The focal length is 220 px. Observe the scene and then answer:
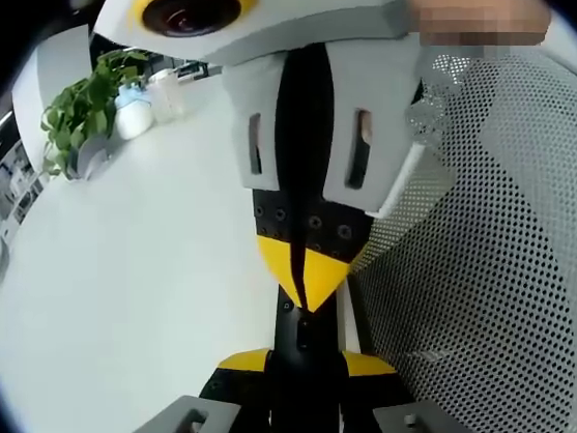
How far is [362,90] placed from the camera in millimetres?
60

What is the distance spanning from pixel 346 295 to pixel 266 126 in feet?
0.38

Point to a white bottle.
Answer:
(136, 111)

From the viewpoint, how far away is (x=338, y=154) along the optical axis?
75mm

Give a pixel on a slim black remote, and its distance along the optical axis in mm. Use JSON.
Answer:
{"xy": [303, 334], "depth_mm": 100}

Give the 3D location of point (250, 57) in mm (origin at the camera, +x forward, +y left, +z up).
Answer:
(73, 17, 67)

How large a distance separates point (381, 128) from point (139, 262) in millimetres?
221

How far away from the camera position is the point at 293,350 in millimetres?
94

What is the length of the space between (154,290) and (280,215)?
13.8cm

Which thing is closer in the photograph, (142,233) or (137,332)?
(137,332)

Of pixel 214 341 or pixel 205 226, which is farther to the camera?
pixel 205 226

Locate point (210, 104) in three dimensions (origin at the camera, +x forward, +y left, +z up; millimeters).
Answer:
(515, 215, 309)

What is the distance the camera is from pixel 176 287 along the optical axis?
6.13 inches

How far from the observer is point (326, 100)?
0.255 ft

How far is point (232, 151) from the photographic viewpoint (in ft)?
0.97

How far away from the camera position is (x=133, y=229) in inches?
8.20

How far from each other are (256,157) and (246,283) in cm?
9.6

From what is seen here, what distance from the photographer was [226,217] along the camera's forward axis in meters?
0.20

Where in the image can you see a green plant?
(85, 111)

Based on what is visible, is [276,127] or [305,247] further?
[305,247]
